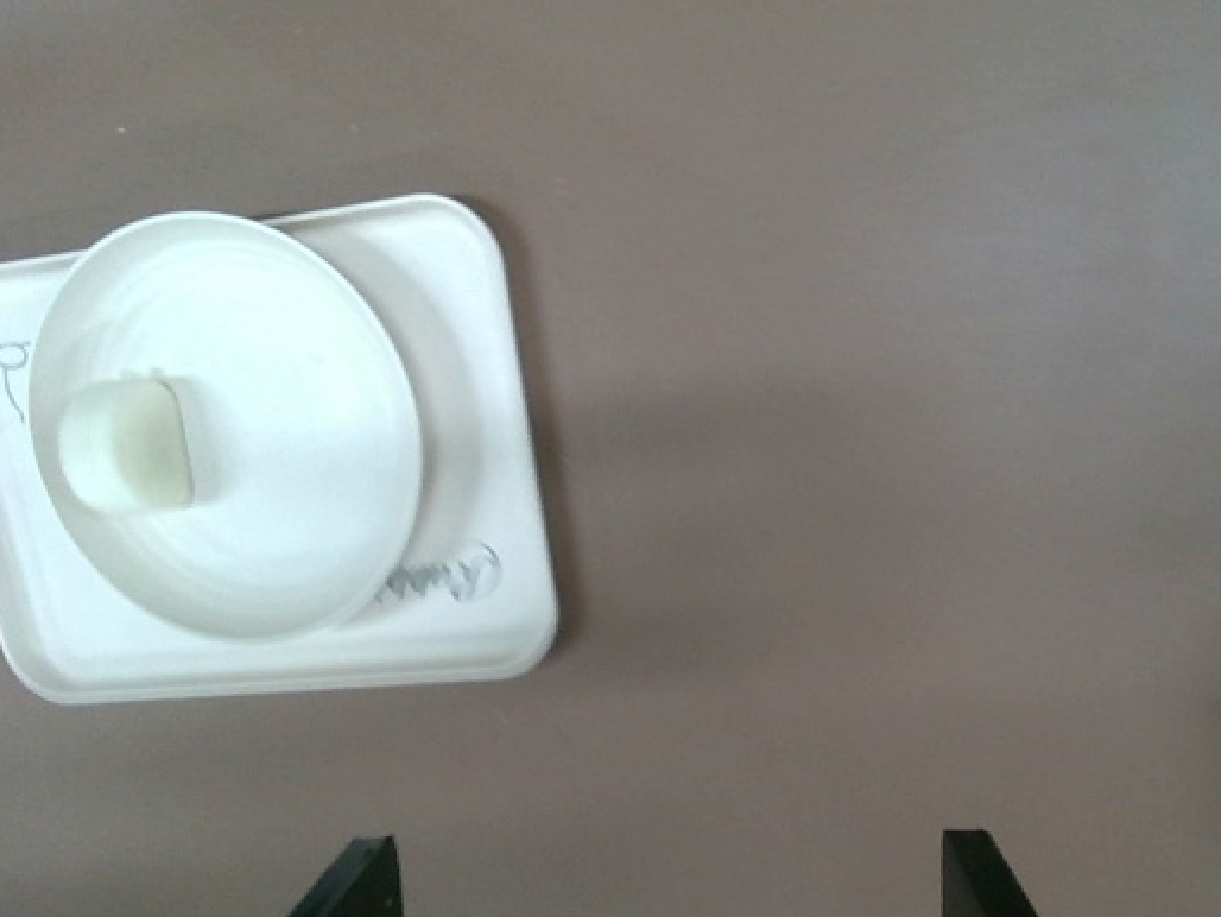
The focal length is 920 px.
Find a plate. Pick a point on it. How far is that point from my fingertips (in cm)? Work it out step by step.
Where the fingertips would meet: pixel (672, 849), depth ≈ 16.4 cm
Plate: pixel (212, 307), depth ≈ 41.6 cm
Ahead = object depth − fingertip depth = 41.6 − 16.4 = 25.2 cm
Right of the fingertips ≈ -22.7 cm
Down from the fingertips ≈ -15.4 cm
Total distance = √(ahead² + right² + down²) = √(25.2² + (-22.7)² + (-15.4)²) = 37.2 cm
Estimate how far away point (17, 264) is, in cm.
42.9
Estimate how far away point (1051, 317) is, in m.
0.369
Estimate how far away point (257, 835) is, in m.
0.482
